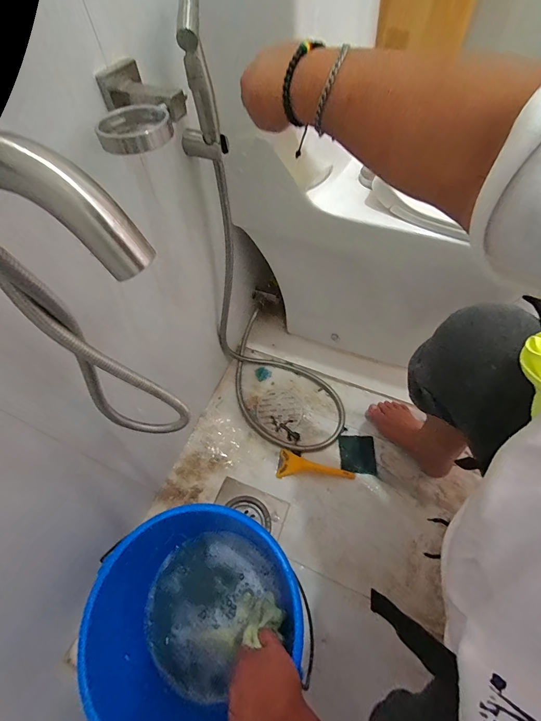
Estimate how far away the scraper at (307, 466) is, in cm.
72.6
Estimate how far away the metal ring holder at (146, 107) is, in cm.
31.8
